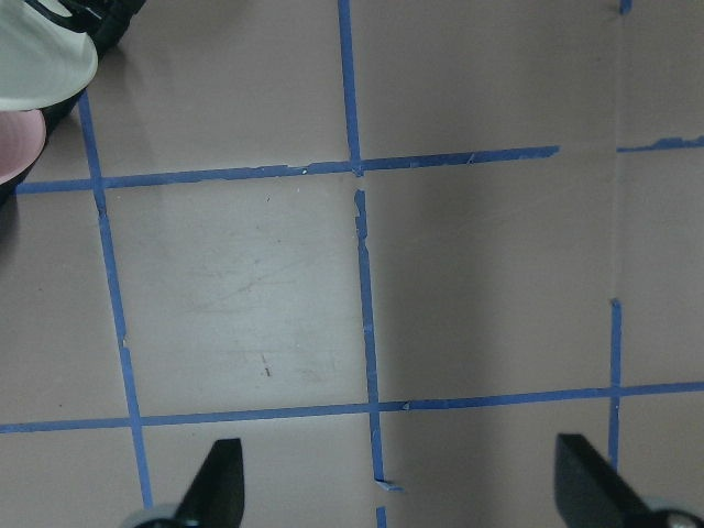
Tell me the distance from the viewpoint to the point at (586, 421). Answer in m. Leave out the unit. 0.529
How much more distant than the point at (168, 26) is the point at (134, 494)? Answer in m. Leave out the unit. 0.100
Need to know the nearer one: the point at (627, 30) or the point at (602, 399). point at (627, 30)
